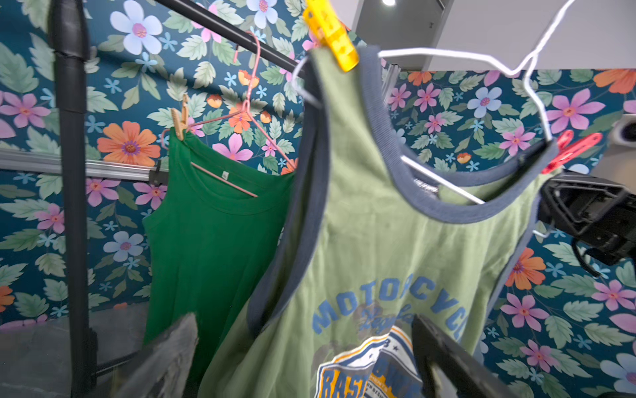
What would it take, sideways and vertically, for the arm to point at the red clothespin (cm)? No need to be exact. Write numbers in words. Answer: Twenty-nine centimetres right; two centimetres up.
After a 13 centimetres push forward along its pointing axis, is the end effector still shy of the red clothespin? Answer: Yes.
